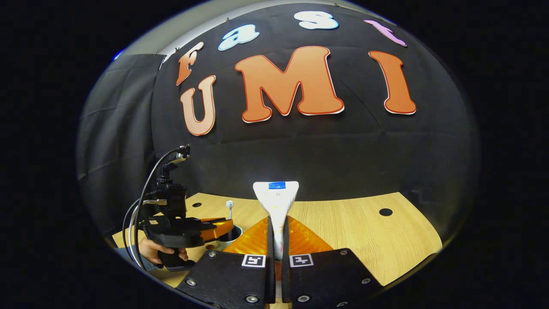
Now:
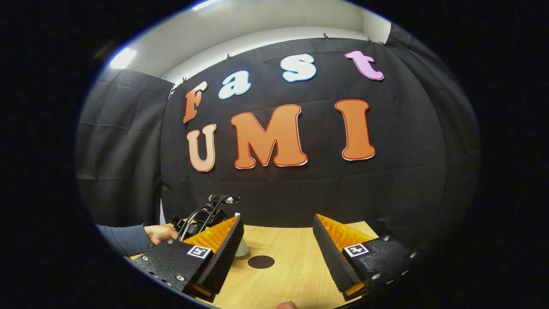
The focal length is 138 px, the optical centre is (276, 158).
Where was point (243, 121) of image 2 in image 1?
[252, 64]
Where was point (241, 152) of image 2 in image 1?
[251, 101]
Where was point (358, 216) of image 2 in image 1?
[396, 185]
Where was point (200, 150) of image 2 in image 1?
[197, 109]
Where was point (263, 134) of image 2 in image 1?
[281, 76]
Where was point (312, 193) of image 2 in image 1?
[350, 153]
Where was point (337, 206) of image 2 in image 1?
[377, 171]
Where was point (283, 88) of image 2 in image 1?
[302, 33]
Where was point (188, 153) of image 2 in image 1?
[183, 117]
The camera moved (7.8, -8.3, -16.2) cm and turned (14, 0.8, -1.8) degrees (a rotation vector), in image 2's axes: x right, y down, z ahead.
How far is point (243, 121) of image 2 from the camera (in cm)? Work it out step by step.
Same point in image 1: (252, 64)
Lens distortion: too large to triangulate
Depth by eye ≈ 64.4 cm
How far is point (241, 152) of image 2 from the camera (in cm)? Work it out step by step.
Same point in image 1: (251, 101)
Lens distortion: too large to triangulate
Depth by eye ≈ 65.9 cm
